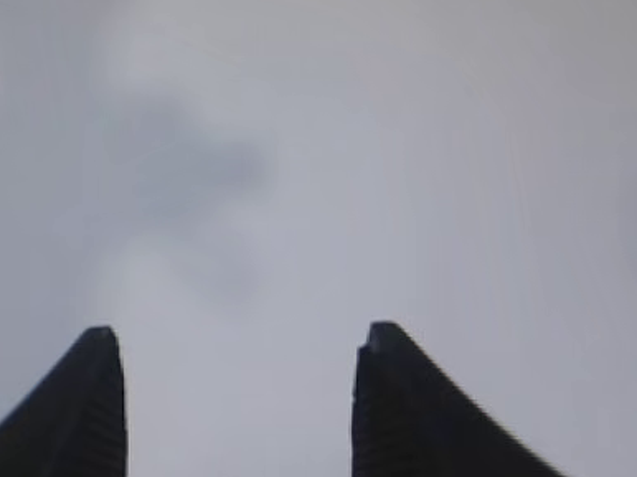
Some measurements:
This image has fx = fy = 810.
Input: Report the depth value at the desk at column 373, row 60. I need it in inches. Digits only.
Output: 16.9
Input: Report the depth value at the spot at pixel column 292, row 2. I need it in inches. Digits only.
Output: 16.7
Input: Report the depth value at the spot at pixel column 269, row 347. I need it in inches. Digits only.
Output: 15.7
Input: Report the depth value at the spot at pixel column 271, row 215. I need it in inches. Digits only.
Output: 16.0
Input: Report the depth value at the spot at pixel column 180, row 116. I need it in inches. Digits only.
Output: 16.0
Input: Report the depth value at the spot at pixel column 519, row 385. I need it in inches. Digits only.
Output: 16.6
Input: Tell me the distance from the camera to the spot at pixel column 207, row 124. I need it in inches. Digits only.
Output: 16.0
